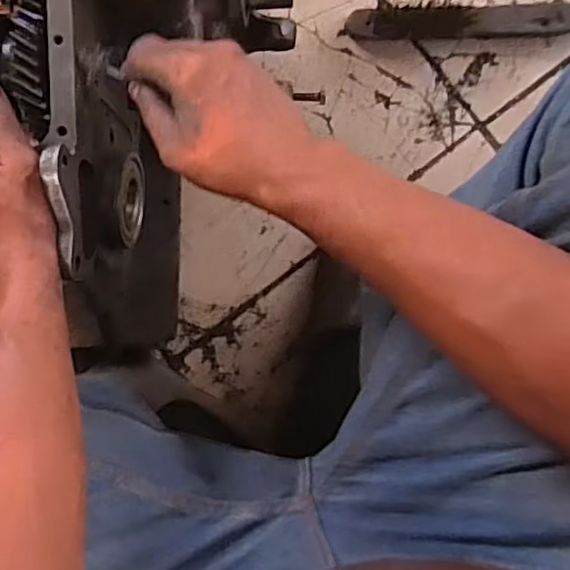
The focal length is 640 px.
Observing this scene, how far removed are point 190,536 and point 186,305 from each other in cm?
30.3

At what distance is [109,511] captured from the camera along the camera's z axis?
0.401 meters

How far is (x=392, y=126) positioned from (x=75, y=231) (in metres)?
0.371

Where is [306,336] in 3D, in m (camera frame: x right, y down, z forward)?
(0.018, 0.052, 0.685)

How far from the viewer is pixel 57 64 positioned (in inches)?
15.86

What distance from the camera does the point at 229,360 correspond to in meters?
0.692

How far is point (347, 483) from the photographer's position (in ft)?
1.418

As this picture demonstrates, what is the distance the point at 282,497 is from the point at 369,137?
0.368m

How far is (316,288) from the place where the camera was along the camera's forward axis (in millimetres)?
673

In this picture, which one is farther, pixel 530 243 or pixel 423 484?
pixel 423 484

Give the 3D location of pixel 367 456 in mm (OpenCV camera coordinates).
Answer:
(49, 107, 433)

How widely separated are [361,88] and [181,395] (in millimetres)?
370

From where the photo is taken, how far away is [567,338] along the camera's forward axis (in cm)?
32.1

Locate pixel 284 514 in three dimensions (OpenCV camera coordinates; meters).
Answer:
(-0.004, 0.149, 0.441)

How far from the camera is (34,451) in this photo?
331mm

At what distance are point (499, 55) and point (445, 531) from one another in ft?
1.508

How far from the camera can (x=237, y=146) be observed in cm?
36.2

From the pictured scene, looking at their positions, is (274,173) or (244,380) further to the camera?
(244,380)

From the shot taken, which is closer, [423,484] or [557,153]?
[557,153]

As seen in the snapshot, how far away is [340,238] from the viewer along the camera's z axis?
35.8cm

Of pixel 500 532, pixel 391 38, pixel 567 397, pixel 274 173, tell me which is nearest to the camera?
pixel 567 397

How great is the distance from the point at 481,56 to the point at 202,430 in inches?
18.74

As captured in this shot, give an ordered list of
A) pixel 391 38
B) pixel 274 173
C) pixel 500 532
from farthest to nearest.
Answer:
pixel 391 38 > pixel 500 532 > pixel 274 173
